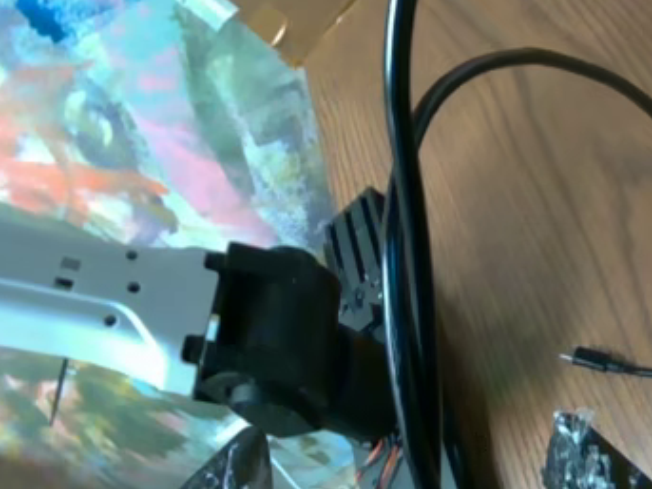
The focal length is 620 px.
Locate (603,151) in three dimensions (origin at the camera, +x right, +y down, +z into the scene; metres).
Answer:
(0.180, -0.060, 0.383)

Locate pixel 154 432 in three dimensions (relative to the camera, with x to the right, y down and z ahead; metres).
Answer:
(-0.394, 0.440, 1.479)

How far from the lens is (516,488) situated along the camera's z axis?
1.078ft

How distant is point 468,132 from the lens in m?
0.499

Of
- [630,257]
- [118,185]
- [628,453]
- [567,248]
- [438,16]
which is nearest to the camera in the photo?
[628,453]

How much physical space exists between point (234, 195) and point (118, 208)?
175 mm

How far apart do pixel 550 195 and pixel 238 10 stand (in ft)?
1.736

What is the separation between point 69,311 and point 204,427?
127.9cm

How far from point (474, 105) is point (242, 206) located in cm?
56.4

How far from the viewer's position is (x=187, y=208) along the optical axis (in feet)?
3.278

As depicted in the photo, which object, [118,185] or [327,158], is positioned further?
[118,185]

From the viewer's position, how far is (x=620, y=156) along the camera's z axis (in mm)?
370

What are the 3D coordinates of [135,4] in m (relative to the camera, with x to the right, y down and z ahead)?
(-0.226, -0.289, 0.777)

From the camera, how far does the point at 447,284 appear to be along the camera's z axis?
44.1 cm

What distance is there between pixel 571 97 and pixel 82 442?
1388 mm

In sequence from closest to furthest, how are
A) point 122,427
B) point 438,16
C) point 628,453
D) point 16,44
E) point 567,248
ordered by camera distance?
point 628,453
point 567,248
point 438,16
point 16,44
point 122,427

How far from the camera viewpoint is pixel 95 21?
0.787m

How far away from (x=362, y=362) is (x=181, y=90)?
61.3 cm

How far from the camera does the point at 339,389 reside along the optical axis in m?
0.337

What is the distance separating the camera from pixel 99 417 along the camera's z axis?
4.628 feet

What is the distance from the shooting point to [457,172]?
19.21 inches

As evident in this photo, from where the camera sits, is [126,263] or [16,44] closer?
[126,263]

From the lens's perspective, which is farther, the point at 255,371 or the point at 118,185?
the point at 118,185
